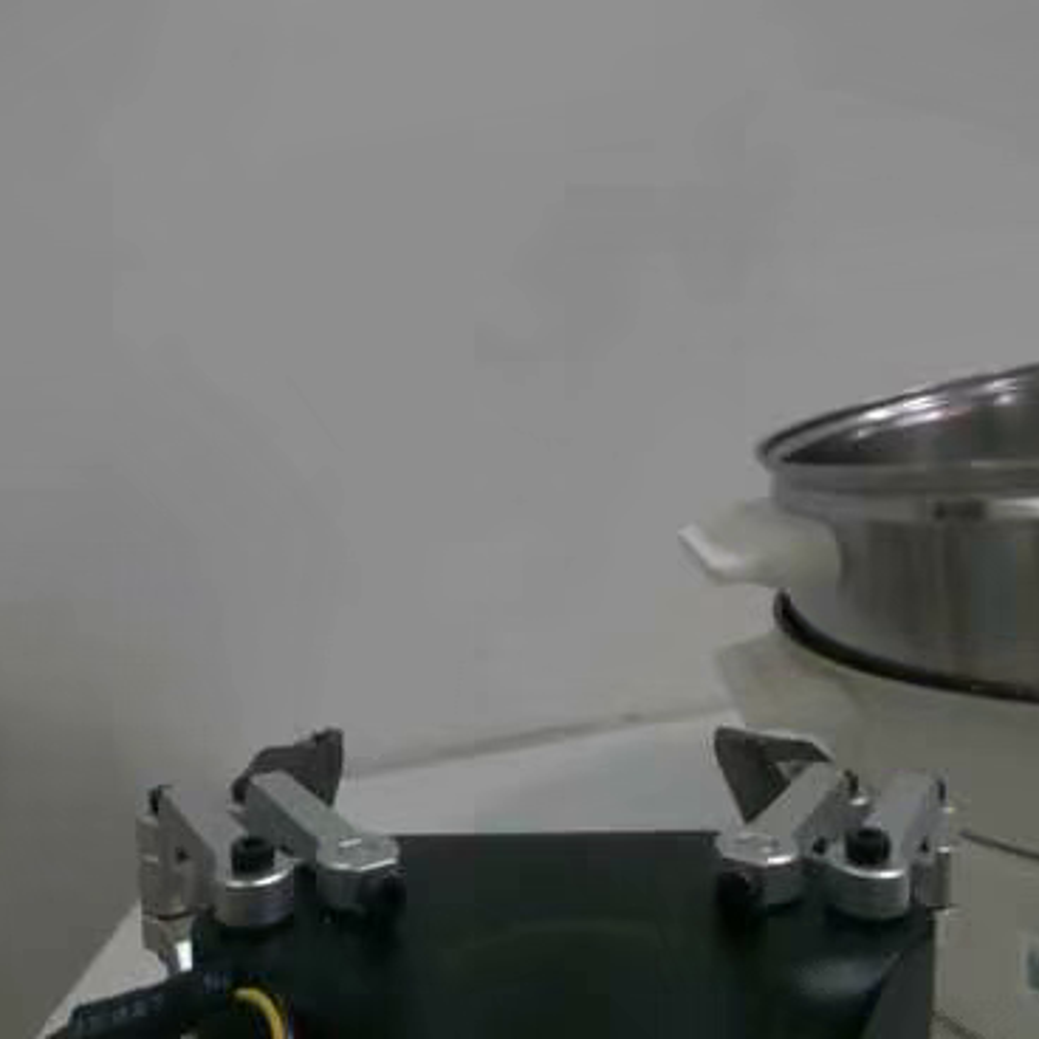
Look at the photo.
In the real world, how long is the handle located at (766,546) in mm? Roughly is fine. Format: JSON
Answer: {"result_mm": 61}
Distance of the handle located at (766,546) from the lens in mm? Roughly is fine. Format: JSON
Answer: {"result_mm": 341}
